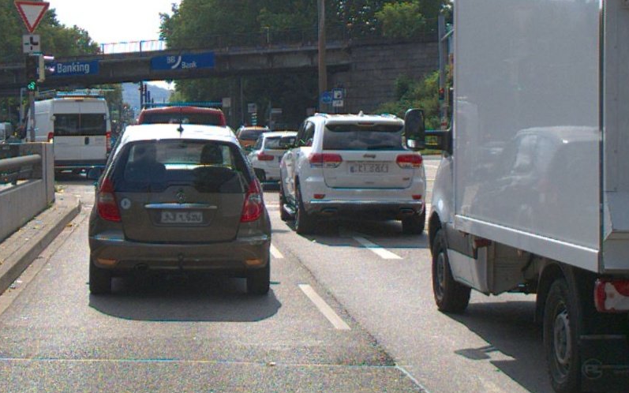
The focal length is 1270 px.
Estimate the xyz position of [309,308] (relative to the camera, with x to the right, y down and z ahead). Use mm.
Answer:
(-52, 944, 11364)

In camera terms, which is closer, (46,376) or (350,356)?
(46,376)

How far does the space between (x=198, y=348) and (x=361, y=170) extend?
33.3 ft

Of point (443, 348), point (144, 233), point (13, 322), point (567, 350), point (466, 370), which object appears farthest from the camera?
point (144, 233)

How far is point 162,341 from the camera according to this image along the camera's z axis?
9419mm

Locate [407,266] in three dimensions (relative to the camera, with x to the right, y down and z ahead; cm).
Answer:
(106, 76, 1499)

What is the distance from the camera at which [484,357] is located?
9.09m

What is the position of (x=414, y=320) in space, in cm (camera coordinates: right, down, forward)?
(81, 97, 1068)

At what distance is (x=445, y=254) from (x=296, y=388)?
3.68m

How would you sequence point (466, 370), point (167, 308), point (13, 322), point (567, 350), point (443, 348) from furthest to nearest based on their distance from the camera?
point (167, 308) > point (13, 322) > point (443, 348) > point (466, 370) > point (567, 350)

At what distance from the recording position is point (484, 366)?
28.7 feet

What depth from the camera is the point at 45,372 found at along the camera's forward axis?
26.6ft

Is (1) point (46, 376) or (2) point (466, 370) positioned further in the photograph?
(2) point (466, 370)

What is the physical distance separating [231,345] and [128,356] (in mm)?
945

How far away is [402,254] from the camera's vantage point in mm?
16404

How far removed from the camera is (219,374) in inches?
321

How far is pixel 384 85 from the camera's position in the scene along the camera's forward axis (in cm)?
7711

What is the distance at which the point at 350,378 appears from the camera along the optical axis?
8258mm

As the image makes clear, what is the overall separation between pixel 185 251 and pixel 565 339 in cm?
511

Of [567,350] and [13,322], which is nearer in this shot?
[567,350]

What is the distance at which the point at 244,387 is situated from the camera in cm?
780

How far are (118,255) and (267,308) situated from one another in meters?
1.62

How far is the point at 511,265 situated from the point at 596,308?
2.75m
